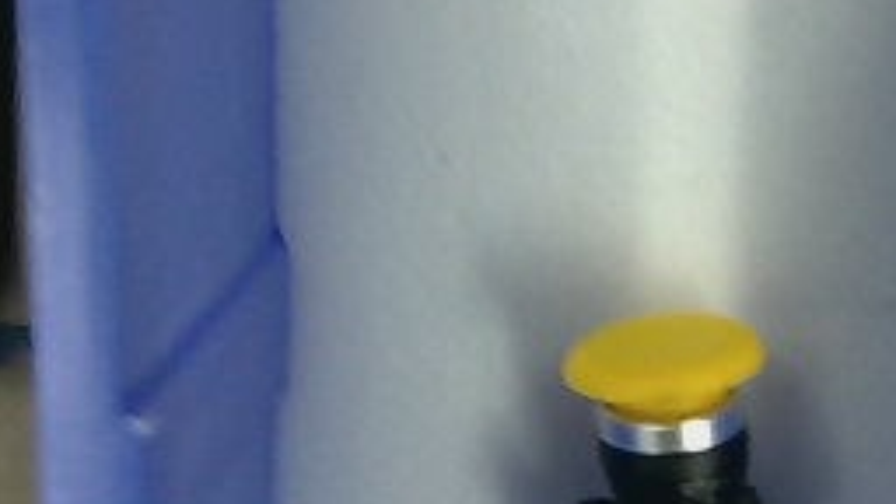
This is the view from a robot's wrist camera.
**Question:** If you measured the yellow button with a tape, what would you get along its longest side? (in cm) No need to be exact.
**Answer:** 4 centimeters

